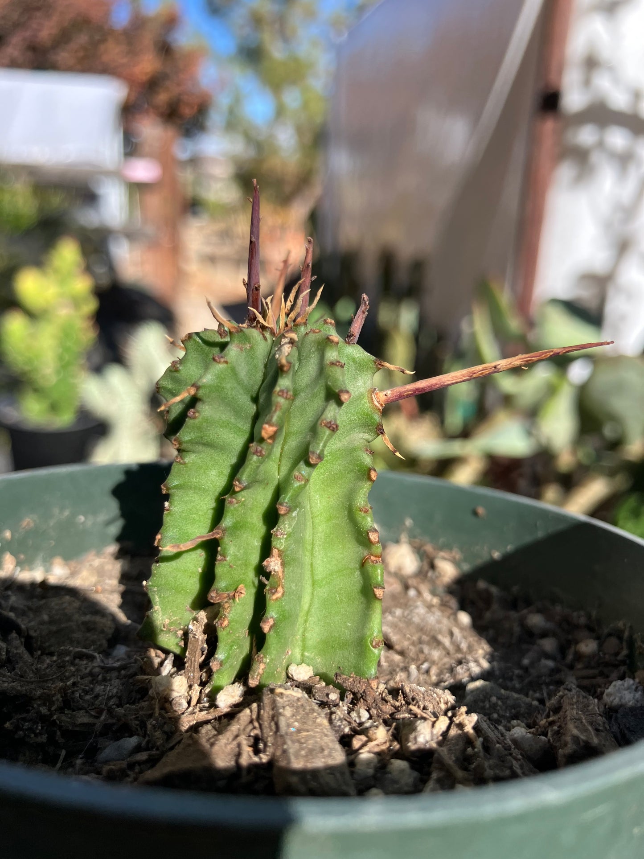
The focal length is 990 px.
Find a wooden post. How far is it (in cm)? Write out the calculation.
Pixel: (161, 211)
Edges: (159, 119), (164, 302)
Size in pixels = sqrt((164 - 159)**2 + (302 - 119)**2) = 183 px
Actual size ~ 45.0 cm
Depth = focal length * actual size / size in pixels = 990 * 45.0 / 183 = 243.4 cm
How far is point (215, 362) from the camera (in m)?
0.657
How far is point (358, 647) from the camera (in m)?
0.660
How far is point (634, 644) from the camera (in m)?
0.702
